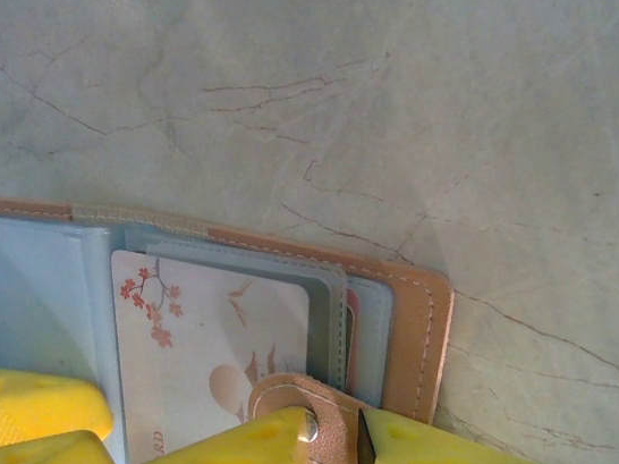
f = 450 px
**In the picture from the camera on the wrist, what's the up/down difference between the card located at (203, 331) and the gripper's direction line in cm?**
1.2cm up

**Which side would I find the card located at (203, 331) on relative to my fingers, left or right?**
left

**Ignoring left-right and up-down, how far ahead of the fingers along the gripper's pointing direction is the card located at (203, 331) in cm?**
1.8cm

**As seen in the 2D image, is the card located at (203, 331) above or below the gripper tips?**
above

